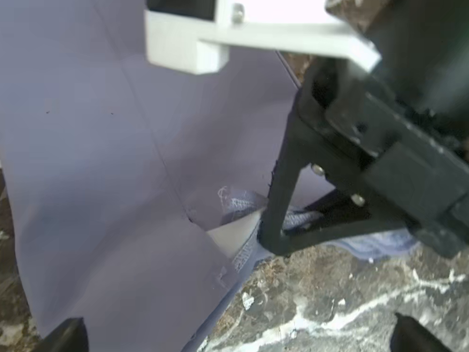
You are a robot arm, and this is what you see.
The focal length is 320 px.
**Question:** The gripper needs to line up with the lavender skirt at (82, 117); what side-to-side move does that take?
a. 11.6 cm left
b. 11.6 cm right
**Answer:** a

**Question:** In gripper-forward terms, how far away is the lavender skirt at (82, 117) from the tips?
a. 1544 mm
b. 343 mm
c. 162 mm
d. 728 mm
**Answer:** c

